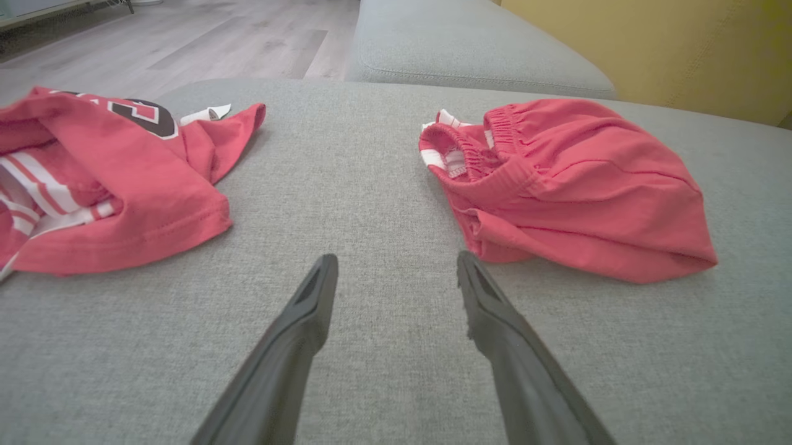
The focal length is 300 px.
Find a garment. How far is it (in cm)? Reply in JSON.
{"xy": [573, 192], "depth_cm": 15.9}
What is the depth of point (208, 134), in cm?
23.3
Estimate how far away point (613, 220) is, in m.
0.164
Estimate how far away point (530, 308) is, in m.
0.162
